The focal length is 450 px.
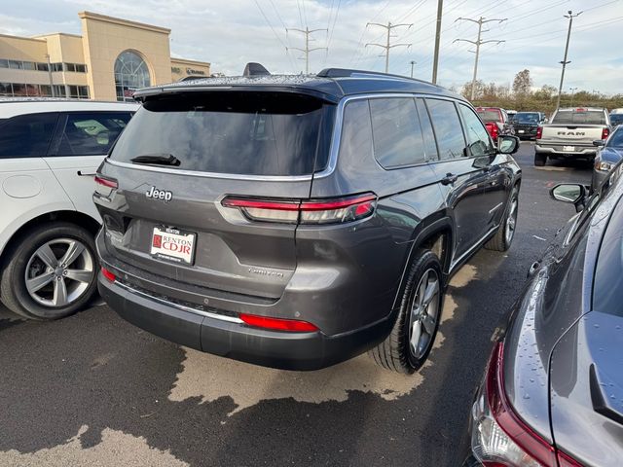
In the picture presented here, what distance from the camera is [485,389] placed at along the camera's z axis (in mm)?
1336

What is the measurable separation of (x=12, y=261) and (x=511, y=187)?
493cm

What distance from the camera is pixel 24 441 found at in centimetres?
242

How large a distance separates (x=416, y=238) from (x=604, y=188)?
118cm

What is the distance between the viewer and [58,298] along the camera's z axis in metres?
3.75

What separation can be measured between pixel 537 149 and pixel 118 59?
2001 inches

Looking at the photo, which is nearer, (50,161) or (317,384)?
(317,384)

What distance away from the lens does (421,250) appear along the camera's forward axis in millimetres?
2883

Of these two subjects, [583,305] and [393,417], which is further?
[393,417]

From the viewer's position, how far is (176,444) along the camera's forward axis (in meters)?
2.41

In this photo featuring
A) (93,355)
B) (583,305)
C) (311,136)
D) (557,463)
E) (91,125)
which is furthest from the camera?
(91,125)

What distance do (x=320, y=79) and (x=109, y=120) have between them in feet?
9.03

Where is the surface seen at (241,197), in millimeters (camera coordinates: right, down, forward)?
(-328, -167, 2135)

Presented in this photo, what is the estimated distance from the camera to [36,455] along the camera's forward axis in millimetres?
2328

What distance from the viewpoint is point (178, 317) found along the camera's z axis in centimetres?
239

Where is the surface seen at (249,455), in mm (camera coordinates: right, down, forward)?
(-317, 1140, 2324)

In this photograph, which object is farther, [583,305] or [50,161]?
[50,161]

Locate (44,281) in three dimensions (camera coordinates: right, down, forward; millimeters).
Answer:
(-2172, 392, 3688)

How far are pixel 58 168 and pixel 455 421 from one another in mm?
3463

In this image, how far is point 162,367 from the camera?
3.10 metres

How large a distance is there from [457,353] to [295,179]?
6.58 feet

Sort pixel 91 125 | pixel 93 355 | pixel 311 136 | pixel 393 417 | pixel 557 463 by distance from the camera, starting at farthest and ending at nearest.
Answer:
1. pixel 91 125
2. pixel 93 355
3. pixel 393 417
4. pixel 311 136
5. pixel 557 463

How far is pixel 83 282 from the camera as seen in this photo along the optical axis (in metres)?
3.93
